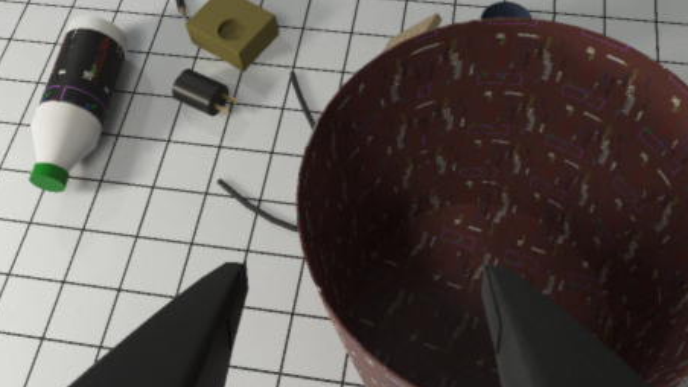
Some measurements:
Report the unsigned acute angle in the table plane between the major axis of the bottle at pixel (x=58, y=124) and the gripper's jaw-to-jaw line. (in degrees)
85
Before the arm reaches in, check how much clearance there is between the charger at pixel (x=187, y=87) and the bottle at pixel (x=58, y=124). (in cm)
5.5
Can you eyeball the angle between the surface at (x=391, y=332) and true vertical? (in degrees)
90
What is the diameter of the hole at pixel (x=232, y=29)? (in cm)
2.9
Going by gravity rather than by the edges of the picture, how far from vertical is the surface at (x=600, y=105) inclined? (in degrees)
4
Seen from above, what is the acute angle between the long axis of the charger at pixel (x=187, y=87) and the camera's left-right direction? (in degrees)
30
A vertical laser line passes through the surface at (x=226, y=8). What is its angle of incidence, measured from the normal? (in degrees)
0
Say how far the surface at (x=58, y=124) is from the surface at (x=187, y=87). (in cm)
11.7
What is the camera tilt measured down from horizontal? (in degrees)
61
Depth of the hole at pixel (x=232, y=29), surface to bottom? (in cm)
0.8
